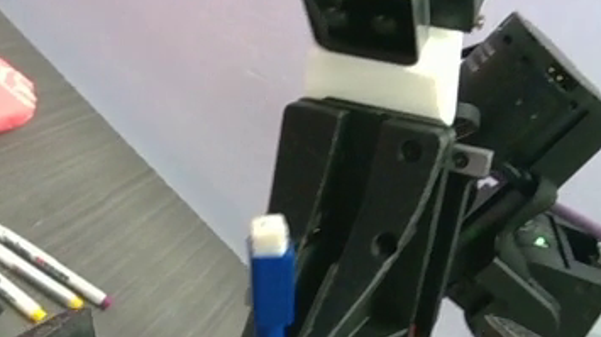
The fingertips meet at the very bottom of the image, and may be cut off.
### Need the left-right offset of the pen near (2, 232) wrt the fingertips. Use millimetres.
left by 217

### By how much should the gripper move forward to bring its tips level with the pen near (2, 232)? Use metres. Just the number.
0.242

